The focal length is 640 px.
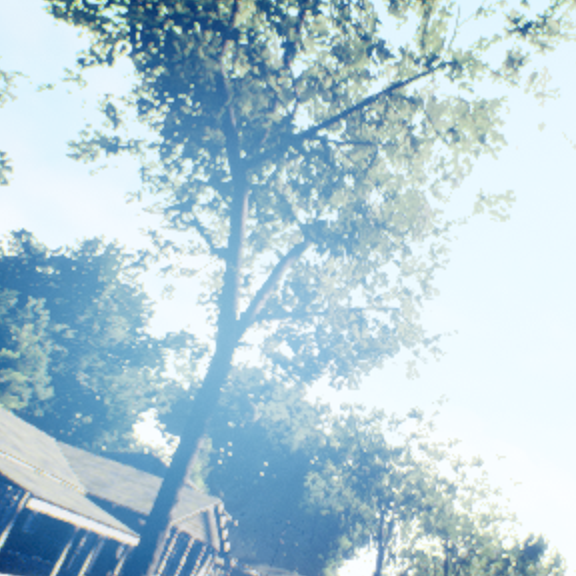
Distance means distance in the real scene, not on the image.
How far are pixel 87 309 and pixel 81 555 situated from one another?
136 ft

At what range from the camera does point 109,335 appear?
69.6 metres

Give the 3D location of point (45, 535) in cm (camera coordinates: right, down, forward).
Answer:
(-1108, 1166, 3071)

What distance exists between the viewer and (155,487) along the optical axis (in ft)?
112

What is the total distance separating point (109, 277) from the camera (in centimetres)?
7240

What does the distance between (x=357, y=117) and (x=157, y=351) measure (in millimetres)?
61463

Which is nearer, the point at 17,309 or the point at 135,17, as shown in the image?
the point at 135,17

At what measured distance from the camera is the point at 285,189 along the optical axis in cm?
2510

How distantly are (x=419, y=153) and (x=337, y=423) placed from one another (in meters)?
45.3

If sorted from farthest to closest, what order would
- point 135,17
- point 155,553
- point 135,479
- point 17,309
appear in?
point 17,309 → point 135,479 → point 135,17 → point 155,553

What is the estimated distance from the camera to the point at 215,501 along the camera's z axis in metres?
34.4

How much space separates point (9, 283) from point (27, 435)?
37724 mm

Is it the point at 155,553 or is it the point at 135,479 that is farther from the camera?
the point at 135,479

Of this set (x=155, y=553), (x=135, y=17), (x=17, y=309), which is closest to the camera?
(x=155, y=553)

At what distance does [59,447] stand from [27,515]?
778 cm

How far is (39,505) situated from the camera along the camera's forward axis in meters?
21.0

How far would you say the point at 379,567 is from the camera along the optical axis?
56081 mm

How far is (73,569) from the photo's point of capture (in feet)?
103

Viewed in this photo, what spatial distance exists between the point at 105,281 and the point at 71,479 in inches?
1673

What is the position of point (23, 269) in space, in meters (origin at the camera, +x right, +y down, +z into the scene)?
(-25.37, -1.44, 67.26)

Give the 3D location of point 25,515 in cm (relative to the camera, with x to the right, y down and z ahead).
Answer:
(-1128, 1009, 2905)

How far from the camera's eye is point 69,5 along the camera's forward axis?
74.8 ft
